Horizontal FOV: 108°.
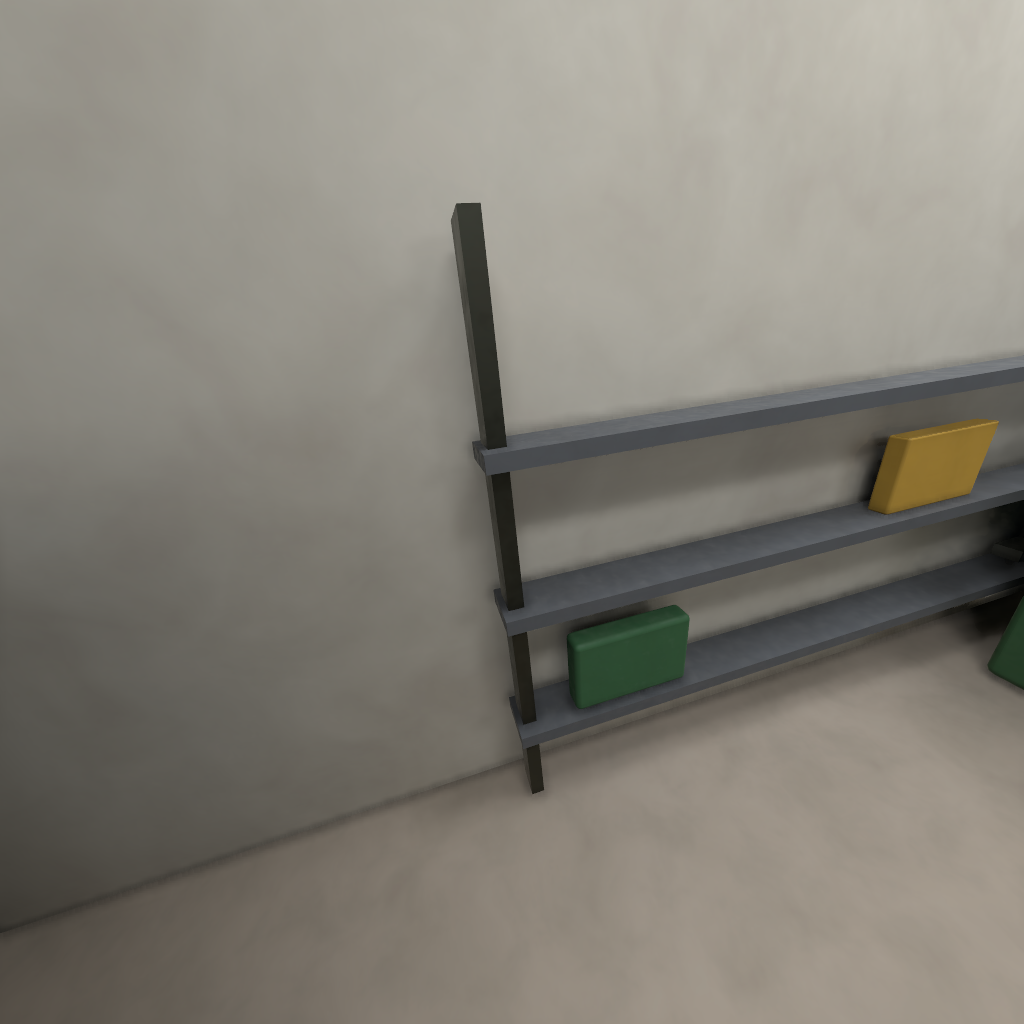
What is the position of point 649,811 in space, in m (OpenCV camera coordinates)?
(0.513, 1.117, 1.389)

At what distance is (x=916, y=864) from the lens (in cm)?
118.3

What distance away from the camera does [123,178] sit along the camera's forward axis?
716 millimetres

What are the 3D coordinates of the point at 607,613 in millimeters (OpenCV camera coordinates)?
(370, 393, 1442)

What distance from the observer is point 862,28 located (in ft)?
3.103

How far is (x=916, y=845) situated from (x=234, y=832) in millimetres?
2348

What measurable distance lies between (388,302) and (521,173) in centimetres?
43.1

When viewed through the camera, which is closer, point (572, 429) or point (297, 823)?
point (572, 429)

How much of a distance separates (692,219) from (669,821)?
194.9cm

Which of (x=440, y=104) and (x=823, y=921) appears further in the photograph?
(x=823, y=921)

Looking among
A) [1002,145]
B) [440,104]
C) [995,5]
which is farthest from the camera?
[1002,145]

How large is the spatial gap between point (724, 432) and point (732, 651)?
989mm

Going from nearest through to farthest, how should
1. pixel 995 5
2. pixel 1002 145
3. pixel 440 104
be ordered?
pixel 440 104 < pixel 995 5 < pixel 1002 145

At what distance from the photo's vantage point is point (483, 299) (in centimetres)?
81.3

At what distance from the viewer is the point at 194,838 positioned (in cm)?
132.2

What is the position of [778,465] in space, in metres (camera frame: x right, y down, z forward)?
(0.998, -0.174, 1.394)

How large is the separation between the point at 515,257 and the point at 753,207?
2.306 ft

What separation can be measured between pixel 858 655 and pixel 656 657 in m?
1.416

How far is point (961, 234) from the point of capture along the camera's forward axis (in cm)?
123.8

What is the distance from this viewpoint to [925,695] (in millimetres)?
1695

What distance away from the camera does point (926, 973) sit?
988 mm

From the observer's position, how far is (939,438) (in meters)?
1.346

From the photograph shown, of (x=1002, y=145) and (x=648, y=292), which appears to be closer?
(x=648, y=292)
